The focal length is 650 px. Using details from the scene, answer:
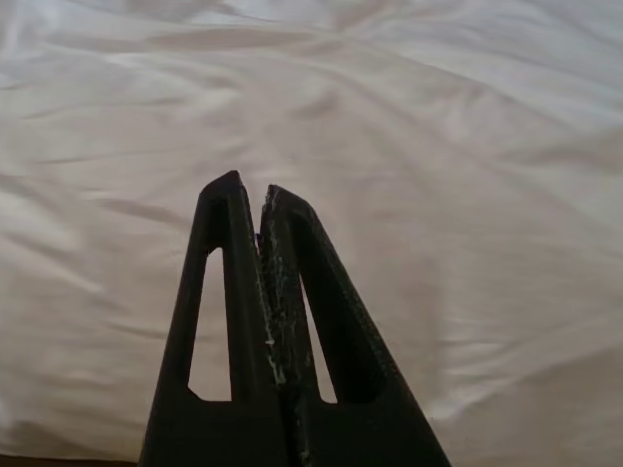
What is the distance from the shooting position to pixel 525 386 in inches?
15.38

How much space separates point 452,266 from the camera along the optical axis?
0.394 metres

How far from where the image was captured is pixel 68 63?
0.418 meters

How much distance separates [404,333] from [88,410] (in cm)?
19.1

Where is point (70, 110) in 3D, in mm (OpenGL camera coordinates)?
(-151, 77, -392)

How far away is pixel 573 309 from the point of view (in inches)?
15.00

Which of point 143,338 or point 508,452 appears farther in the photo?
point 508,452

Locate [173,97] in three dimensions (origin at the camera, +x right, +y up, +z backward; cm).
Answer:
(-8.8, 8.6, -40.7)

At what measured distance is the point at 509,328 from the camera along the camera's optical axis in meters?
0.388

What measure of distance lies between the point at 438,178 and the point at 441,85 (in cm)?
7.3

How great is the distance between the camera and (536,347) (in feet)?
1.266

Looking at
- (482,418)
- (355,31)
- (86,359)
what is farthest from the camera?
(355,31)

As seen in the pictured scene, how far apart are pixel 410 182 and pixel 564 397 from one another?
0.147 meters

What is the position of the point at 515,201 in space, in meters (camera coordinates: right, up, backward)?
(0.113, 0.018, -0.394)

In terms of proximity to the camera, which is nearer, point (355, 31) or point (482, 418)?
point (482, 418)

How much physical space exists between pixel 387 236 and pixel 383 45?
14.3cm

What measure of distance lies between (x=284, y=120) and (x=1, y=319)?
0.206m

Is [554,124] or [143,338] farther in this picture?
[554,124]

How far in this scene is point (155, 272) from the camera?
1.195 ft

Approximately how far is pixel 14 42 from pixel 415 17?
0.995 feet

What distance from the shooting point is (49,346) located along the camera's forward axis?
1.164 feet

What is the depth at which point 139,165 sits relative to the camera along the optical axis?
15.02 inches

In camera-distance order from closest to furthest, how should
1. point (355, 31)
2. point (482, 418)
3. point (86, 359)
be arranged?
point (86, 359)
point (482, 418)
point (355, 31)
